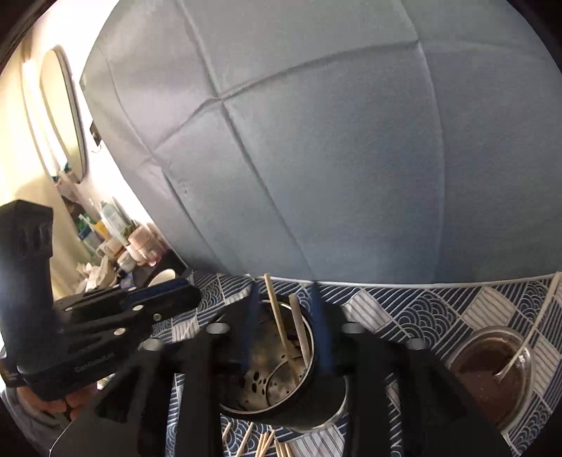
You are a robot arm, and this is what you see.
### What depth does the camera see the spot at pixel [180, 293] at?
1: 18.9 centimeters
2: 6.3 centimeters
3: 13.1 centimeters
4: 9.1 centimeters
3

### Compute the depth of the spot at pixel [120, 278] in camera coordinates.
1: 26.1 centimeters
2: 52.3 centimeters
3: 37.0 centimeters
2

### what depth is the spot at pixel [271, 265] at
1: 5.1 centimeters
2: 9.9 centimeters
3: 19.3 centimeters
4: 37.8 centimeters
4

